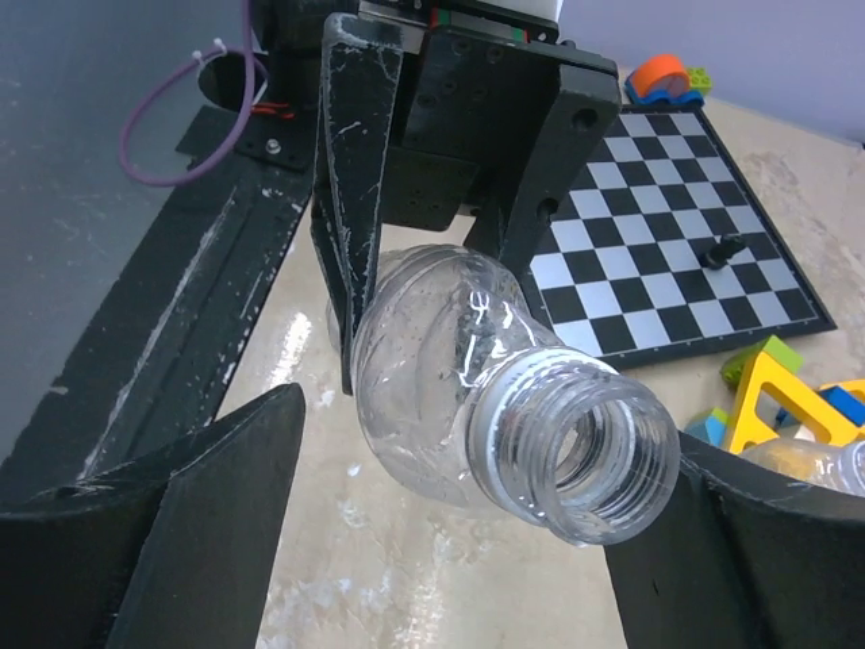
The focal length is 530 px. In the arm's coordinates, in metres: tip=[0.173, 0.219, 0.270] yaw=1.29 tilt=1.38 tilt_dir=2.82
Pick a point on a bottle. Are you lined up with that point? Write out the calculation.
Bottle: at (484, 415)
Going straight down, the gripper lands at: (438, 396)
Offset right in the picture ≈ -0.002 m
Offset up in the picture ≈ -0.026 m
Picture right, in the arm's axes = (cos(yaw), sin(yaw)) = (cos(1.29), sin(1.29)) = (0.277, 0.961)
Picture up, in the arm's axes = (-sin(yaw), cos(yaw)) = (-0.961, 0.277)
Move = offset right × picture right + offset up × picture up = -0.002 × (0.277, 0.961) + (-0.026) × (-0.961, 0.277) = (0.024, -0.009) m
Goal = tip + move = (0.173, 0.219) + (0.024, -0.009) = (0.197, 0.210) m
Distance to move = √(0.024² + (-0.009)²) = 0.026 m
Lined up (within 0.02 m)? 0.026 ≥ 0.02, so no
